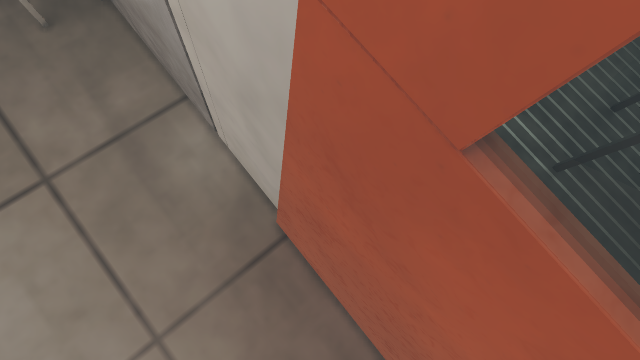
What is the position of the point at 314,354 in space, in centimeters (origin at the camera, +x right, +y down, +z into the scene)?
(-2.5, 78.4, 147.8)

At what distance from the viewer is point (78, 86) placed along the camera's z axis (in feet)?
5.45

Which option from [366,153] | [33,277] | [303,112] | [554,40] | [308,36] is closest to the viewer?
[554,40]

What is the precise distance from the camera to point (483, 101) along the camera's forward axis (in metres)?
0.21

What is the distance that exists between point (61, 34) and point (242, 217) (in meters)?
1.36

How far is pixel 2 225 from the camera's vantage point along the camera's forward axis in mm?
1442

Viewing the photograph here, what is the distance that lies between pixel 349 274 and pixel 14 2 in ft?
7.31

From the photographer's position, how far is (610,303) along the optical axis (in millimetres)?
241

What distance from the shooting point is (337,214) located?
25.41 inches

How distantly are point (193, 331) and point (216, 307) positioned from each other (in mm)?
132

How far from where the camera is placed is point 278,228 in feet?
5.28

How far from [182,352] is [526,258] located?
1524 mm

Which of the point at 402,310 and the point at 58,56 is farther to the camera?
the point at 58,56

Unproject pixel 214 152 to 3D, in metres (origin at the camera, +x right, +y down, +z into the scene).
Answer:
(-0.535, -0.139, 1.666)

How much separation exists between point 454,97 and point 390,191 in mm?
184

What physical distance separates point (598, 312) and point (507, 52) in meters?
0.21

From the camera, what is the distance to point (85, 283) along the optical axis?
4.681ft

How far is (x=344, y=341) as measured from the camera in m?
1.51

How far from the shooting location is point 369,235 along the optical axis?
56.6 cm

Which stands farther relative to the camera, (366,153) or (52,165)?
(52,165)

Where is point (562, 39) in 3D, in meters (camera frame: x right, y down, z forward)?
(0.113, -0.066, 0.153)

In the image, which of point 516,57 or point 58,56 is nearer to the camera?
point 516,57

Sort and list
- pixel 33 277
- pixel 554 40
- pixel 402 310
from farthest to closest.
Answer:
pixel 33 277, pixel 402 310, pixel 554 40
